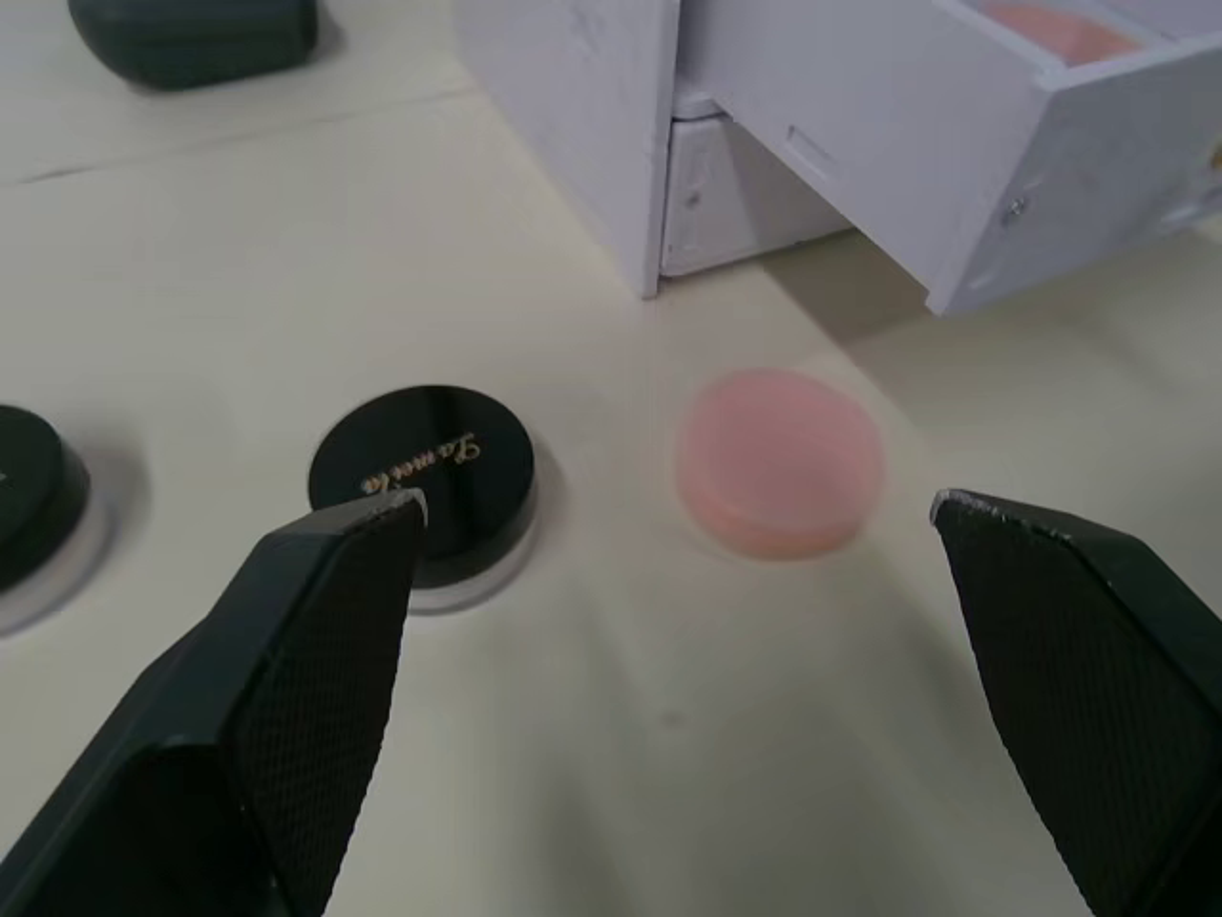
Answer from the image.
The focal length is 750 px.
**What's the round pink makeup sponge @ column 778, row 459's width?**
5.9 centimetres

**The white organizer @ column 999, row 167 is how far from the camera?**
13.3 centimetres

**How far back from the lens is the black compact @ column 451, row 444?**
18.6 centimetres

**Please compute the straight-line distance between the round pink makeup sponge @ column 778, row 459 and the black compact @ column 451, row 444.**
9.1 centimetres

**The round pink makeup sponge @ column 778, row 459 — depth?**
21.2 centimetres

